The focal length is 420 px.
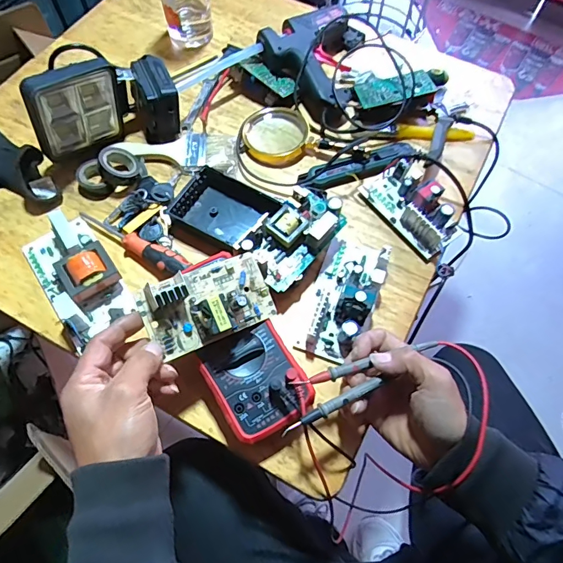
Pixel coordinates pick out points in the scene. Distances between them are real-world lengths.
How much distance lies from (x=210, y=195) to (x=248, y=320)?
0.204m

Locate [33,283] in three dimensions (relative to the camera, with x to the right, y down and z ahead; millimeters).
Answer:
(-287, 3, 485)

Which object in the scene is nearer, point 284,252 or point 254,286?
point 254,286

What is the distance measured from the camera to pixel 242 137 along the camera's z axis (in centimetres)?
56.5

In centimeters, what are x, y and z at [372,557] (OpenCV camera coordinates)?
(16.8, 51.3, 78.1)

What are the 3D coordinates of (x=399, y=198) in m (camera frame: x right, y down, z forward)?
(0.149, -0.105, 0.531)

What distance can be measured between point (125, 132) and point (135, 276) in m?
0.224

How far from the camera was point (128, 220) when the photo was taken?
50.9 cm

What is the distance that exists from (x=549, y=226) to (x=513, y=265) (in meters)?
0.181

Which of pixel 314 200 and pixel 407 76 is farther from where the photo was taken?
pixel 407 76

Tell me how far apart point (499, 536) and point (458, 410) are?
10.5 cm

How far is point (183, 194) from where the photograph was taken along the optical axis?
0.514 meters

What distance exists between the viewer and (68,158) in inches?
21.99

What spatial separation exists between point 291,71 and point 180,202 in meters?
0.266

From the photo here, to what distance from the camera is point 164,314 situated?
382 millimetres

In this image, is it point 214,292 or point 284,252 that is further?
point 284,252

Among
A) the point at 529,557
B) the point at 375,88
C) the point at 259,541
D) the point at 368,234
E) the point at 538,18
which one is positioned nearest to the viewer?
the point at 529,557

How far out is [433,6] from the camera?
1.537m

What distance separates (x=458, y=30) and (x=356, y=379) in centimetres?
159.0

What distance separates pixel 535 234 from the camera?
1.239m

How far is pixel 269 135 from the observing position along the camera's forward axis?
57.8 centimetres

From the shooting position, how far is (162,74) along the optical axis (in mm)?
530

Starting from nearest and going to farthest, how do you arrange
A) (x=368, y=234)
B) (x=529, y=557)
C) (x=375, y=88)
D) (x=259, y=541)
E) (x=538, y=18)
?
(x=529, y=557)
(x=259, y=541)
(x=368, y=234)
(x=375, y=88)
(x=538, y=18)
